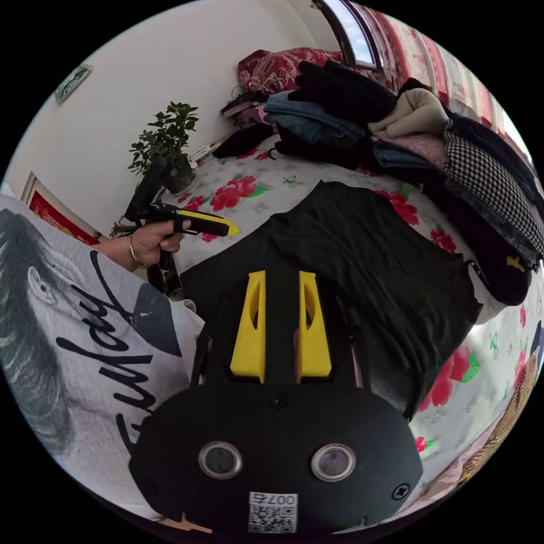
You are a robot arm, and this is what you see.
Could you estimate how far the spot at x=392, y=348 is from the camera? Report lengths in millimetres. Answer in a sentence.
I'd say 210 mm.
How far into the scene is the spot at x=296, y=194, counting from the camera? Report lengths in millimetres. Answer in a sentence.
I'd say 456 mm.
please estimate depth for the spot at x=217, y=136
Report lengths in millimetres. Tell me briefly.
Depth: 917 mm.
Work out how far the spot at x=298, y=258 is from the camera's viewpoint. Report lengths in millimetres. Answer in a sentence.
That's 346 mm.
